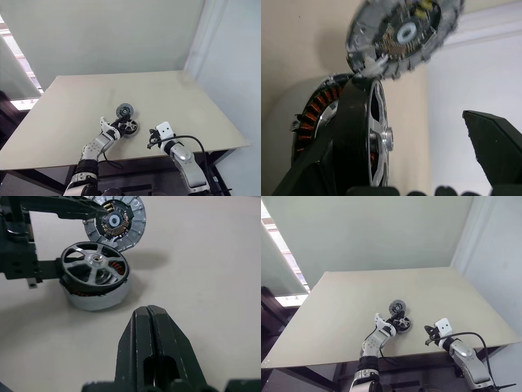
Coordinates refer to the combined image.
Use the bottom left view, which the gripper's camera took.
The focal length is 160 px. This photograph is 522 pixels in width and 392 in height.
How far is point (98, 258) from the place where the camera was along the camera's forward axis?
7.76 inches

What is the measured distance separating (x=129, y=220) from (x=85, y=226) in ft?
0.208

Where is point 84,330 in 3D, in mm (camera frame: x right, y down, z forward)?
(-49, 42, 180)

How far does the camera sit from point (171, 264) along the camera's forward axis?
0.263 meters

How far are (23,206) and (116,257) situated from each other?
11.1 cm

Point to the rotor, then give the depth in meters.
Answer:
(94, 268), 0.187 meters

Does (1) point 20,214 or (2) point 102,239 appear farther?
(2) point 102,239

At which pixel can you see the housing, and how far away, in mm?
[95,296], 180 mm

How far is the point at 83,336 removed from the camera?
0.175 m

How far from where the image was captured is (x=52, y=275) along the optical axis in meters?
0.182

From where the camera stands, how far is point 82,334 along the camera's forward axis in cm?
17.7

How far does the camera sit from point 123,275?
0.193 metres

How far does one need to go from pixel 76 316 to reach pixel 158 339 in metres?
0.146

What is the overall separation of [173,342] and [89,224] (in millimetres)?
216

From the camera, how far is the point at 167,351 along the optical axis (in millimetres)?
62

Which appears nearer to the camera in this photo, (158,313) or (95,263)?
(158,313)

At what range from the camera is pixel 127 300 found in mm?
210

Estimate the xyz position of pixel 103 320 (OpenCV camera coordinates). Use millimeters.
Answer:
(-29, 32, 189)

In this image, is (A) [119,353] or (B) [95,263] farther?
(B) [95,263]
